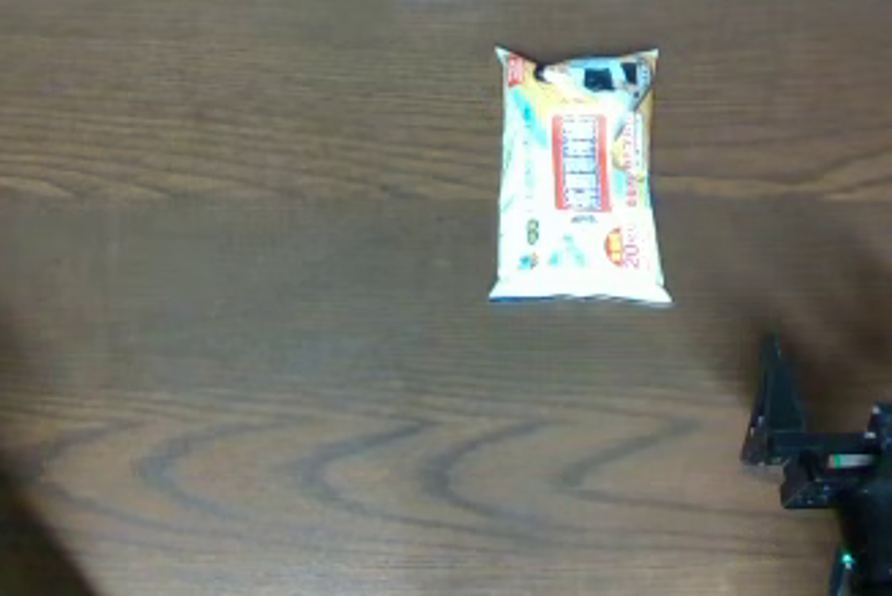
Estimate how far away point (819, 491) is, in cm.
71.6
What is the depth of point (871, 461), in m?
0.692
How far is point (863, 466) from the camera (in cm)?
69.3
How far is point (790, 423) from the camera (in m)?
0.704
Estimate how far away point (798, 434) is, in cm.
70.1
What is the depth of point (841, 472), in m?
0.692
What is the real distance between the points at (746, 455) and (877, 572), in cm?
10.1
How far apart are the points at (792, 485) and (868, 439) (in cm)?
5.8
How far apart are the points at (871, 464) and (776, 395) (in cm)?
6.3
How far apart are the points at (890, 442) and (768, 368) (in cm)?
8.7
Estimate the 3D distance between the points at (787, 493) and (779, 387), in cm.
6.6
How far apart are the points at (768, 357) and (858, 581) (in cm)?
13.9
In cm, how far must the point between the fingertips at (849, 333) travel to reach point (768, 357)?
5.5
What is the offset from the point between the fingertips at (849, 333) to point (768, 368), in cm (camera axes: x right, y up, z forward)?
-5.1, -2.1, -0.4
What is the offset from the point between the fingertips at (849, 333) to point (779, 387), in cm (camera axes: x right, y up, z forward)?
-5.6, -3.0, -3.9
